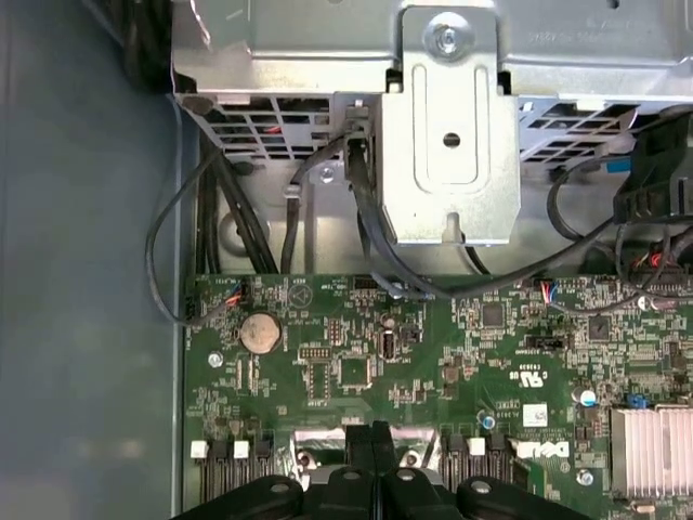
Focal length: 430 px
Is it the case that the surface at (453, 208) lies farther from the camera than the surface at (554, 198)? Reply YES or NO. NO
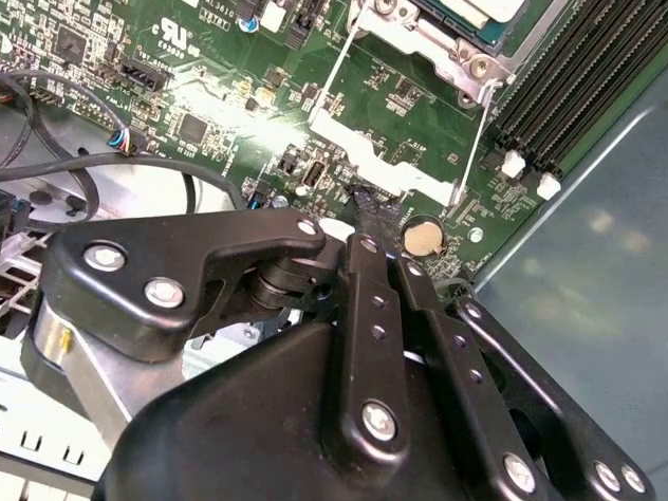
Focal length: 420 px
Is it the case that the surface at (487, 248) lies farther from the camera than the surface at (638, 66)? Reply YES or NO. YES
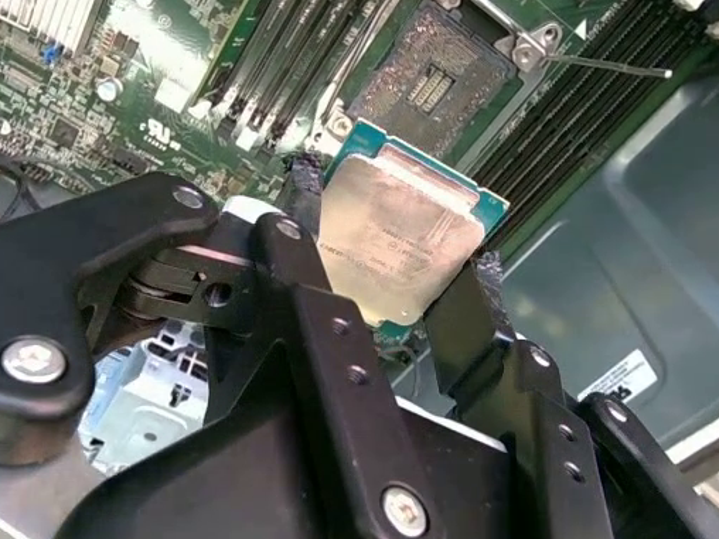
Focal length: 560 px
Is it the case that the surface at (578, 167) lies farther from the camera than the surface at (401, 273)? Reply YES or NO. YES
